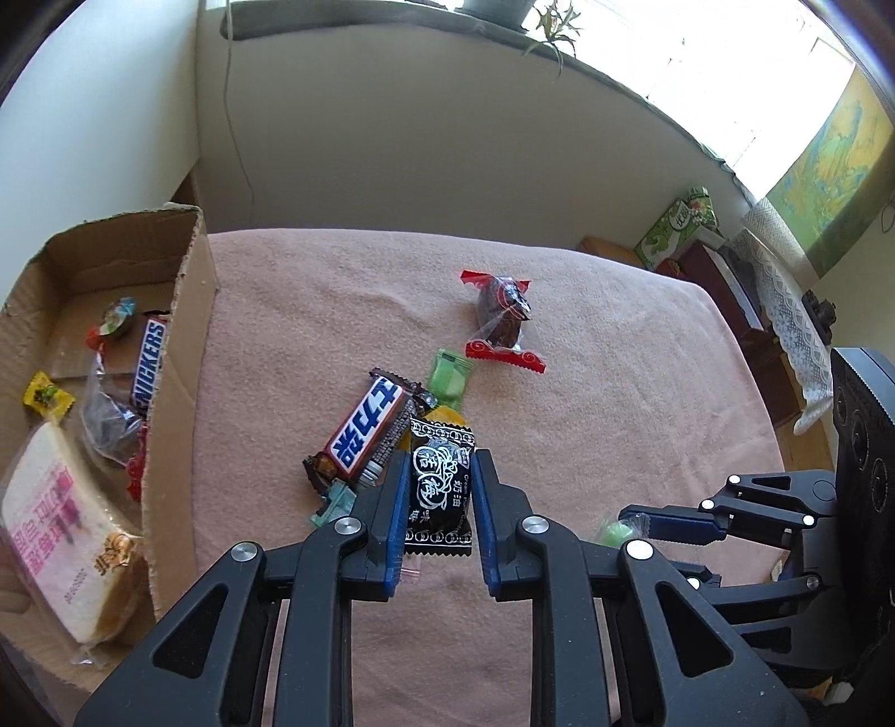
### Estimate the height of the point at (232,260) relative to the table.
About 0 mm.

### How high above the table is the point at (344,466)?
About 16 mm.

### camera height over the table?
About 183 mm.

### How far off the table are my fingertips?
About 56 mm.

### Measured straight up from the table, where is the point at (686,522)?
About 76 mm.

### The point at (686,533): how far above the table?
About 73 mm.

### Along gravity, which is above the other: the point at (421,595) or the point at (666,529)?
The point at (666,529).

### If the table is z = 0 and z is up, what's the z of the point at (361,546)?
About 94 mm.

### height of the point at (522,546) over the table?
About 105 mm.

